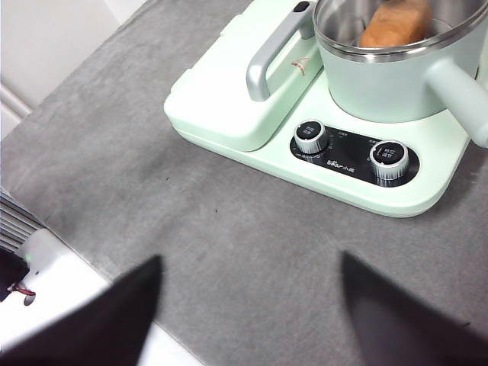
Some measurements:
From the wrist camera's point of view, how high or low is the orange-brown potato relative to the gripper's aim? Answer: 0.094 meters up
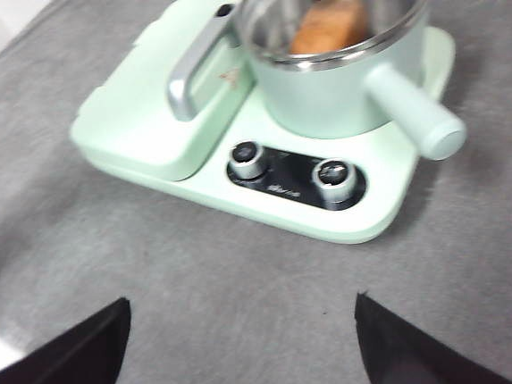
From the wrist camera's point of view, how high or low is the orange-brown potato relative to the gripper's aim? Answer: 0.096 meters up
